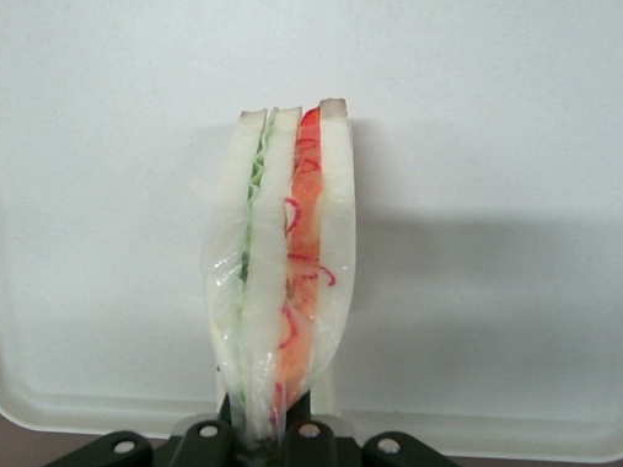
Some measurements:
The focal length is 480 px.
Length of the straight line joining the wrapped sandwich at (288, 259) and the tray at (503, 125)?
Around 15.1cm
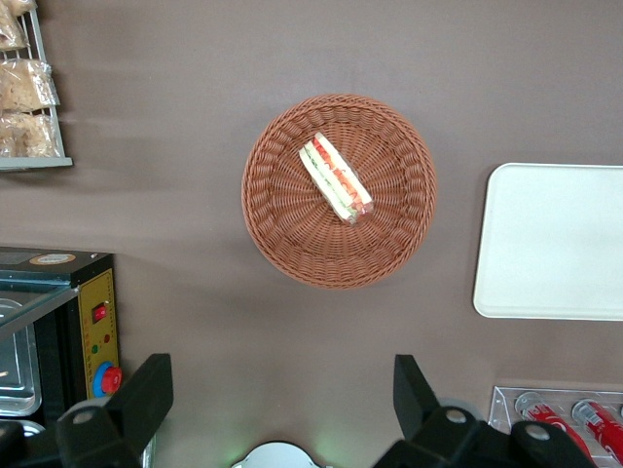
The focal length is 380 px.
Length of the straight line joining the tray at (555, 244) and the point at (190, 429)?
Around 75.1cm
